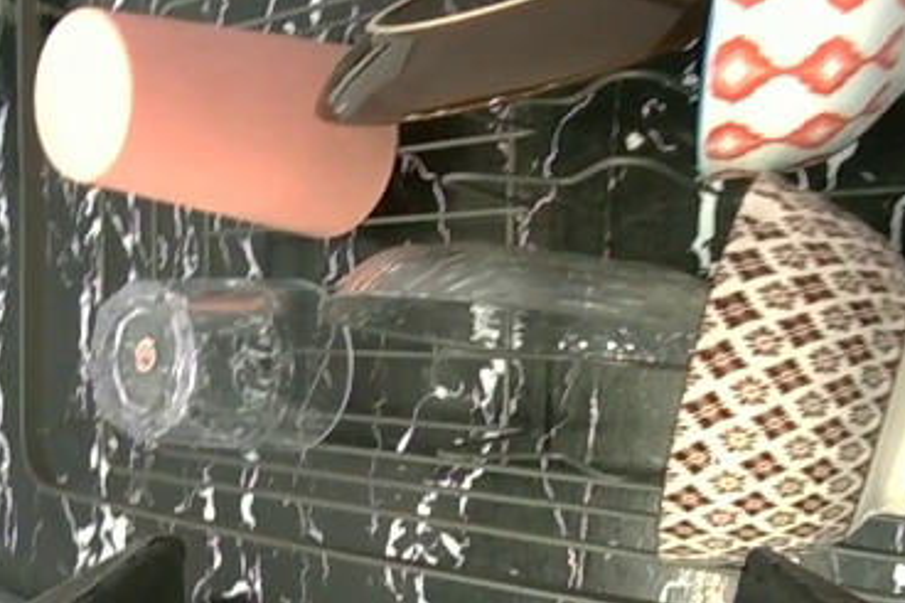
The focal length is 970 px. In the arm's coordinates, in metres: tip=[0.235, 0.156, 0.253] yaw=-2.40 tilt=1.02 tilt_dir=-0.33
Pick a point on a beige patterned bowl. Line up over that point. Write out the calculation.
Beige patterned bowl: at (825, 367)
Going straight down, the gripper lands at: (737, 504)
Gap right in the image ≈ 0.020 m
Gap up in the image ≈ 0.034 m
Image right, in the arm's axes = (cos(yaw), sin(yaw)) = (cos(-2.40), sin(-2.40)) = (-0.737, -0.675)
Image up, in the arm's axes = (-sin(yaw), cos(yaw)) = (0.675, -0.737)
Move = gap right × image right + gap up × image up = 0.020 × (-0.737, -0.675) + 0.034 × (0.675, -0.737) = (0.008, -0.039) m
Goal = tip + move = (0.235, 0.156) + (0.008, -0.039) = (0.243, 0.117) m
Length of the move = √(0.008² + (-0.039)²) = 0.040 m
Already lined up (within 0.02 m)? 0.040 ≥ 0.02, so no
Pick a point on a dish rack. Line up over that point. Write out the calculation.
Dish rack: at (490, 466)
Going straight down, the gripper lands at: (737, 504)
Gap right in the image ≈ -0.161 m
Gap up in the image ≈ -0.001 m
Image right, in the arm's axes = (cos(yaw), sin(yaw)) = (cos(-2.40), sin(-2.40)) = (-0.737, -0.675)
Image up, in the arm's axes = (-sin(yaw), cos(yaw)) = (0.675, -0.737)
Move = gap right × image right + gap up × image up = -0.161 × (-0.737, -0.675) + (-0.001) × (0.675, -0.737) = (0.118, 0.109) m
Goal = tip + move = (0.235, 0.156) + (0.118, 0.109) = (0.353, 0.265) m
Length of the move = √(0.118² + 0.109²) = 0.161 m
Already lined up (within 0.02 m)? 0.161 ≥ 0.02, so no
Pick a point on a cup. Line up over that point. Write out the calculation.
Cup: at (190, 114)
Going straight down, the gripper lands at: (737, 504)
Gap right in the image ≈ -0.203 m
Gap up in the image ≈ 0.133 m
Image right, in the arm's axes = (cos(yaw), sin(yaw)) = (cos(-2.40), sin(-2.40)) = (-0.737, -0.675)
Image up, in the arm's axes = (-sin(yaw), cos(yaw)) = (0.675, -0.737)
Move = gap right × image right + gap up × image up = -0.203 × (-0.737, -0.675) + 0.133 × (0.675, -0.737) = (0.239, 0.039) m
Goal = tip + move = (0.235, 0.156) + (0.239, 0.039) = (0.474, 0.195) m
Length of the move = √(0.239² + 0.039²) = 0.242 m
Already lined up (within 0.02 m)? 0.242 ≥ 0.02, so no
